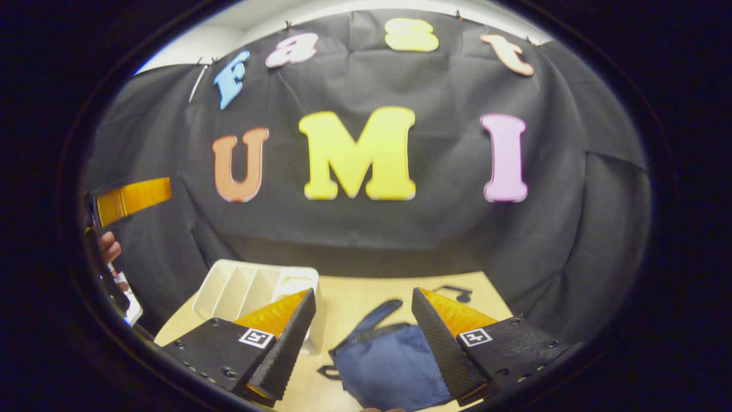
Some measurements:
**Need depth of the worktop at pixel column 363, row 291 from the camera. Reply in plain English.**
Depth: 62.4 cm.

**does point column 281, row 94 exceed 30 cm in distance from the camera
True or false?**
true

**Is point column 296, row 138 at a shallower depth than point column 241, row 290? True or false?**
false

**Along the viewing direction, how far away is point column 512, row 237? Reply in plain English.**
Close to 55.3 cm.

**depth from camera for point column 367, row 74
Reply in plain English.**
Point column 367, row 74 sits about 47.8 cm away.

